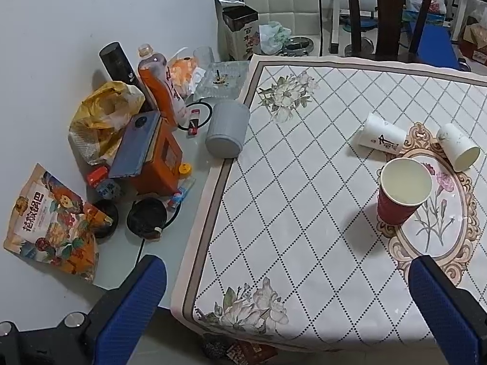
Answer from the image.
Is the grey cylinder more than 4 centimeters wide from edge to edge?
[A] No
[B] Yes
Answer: B
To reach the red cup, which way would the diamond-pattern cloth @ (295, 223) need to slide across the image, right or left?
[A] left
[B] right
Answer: B
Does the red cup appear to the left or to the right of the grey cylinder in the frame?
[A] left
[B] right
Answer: B
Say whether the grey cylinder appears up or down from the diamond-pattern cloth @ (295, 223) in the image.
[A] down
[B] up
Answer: B
